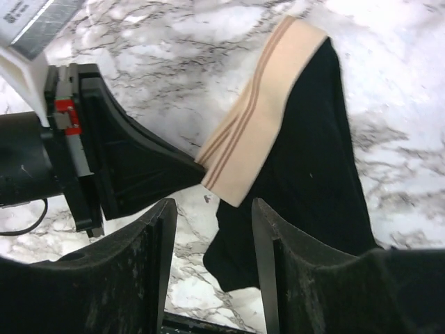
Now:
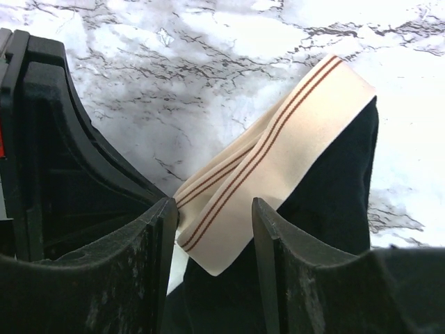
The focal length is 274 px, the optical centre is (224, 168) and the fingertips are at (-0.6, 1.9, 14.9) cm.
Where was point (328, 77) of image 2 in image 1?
[283, 35]
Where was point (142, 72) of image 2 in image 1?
[156, 75]
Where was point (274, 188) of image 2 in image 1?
[267, 130]
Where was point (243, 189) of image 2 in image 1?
[242, 138]
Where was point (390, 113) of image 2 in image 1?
[350, 47]
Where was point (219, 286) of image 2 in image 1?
[242, 213]
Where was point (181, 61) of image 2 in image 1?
[180, 59]
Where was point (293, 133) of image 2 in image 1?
[269, 85]
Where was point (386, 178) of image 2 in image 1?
[362, 101]
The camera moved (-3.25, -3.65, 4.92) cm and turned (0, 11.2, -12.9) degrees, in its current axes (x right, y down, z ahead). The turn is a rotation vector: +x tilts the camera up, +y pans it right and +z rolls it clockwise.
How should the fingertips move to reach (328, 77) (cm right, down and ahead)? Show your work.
Same point in image 1: (283, 35)
Lens distortion: small
With the camera's turn undone = (283, 35) rotated by (0, -11.2, 12.9) degrees = (256, 49)
Disparity in x = 256 − 328 = -72 px
Pixels from centre = 256 − 224 = 32 px
Depth = (focal length × move right − pixels from centre × move ahead) / disparity = (274 × (-3.25) − 32 × 4.92) / (-72) = (-890.5 − 157.44) / (-72) = -1047.94 / (-72) = 14.6 cm
Right of the camera = (x − centre x) × depth / focal length = (328 − 224) × 14.6 / 274 = 5.5 cm
Down from the camera = (y − centre y) × depth / focal length = (77 − 168) × 14.6 / 274 = -4.8 cm
Offset = (right, down, depth) − fingertips = (5.5, -4.8, 14.6) − (-0.6, 1.9, 14.9) = (6.1, -6.7, -0.3) cm
Is that point where the fingertips would close? no
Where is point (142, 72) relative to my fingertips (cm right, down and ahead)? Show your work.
Same point in image 1: (156, 75)
Lens distortion: small
With the camera's turn undone = (156, 75) rotated by (0, -11.2, 12.9) degrees = (121, 49)
Disparity in y = 49 − 72 = -23 px
Pixels from centre = 49 − 168 = -119 px
Depth = (focal length × move down − pixels from centre × move ahead) / disparity = (274 × (-3.65) − (-119) × 4.92) / (-23) = (-1000.1 − (-585.48)) / (-23) = -414.62 / (-23) = 18.0 cm
Right of the camera = (x − centre x) × depth / focal length = (142 − 224) × 18.0 / 274 = -5.4 cm
Down from the camera = (y − centre y) × depth / focal length = (72 − 168) × 18.0 / 274 = -6.3 cm
Offset = (right, down, depth) − fingertips = (-5.4, -6.3, 18.0) − (-0.6, 1.9, 14.9) = (-4.8, -8.2, 3.1) cm
Is that point where the fingertips would close? no
